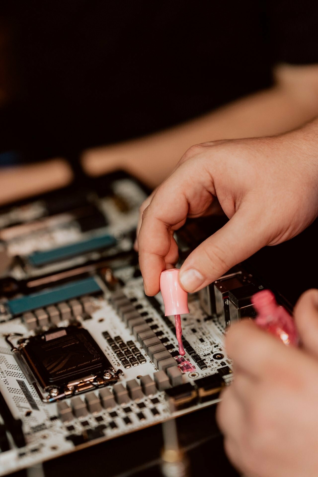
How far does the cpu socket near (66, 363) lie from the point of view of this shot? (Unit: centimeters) Close to 44.1 centimeters.
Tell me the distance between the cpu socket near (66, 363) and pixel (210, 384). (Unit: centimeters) Estimated: 8.4 centimeters.
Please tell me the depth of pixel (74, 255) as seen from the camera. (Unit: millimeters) Looks like 567 millimeters.
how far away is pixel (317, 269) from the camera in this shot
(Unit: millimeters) The depth is 464 millimeters.
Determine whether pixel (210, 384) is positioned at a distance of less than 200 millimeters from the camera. nope
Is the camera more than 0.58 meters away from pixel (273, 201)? nope
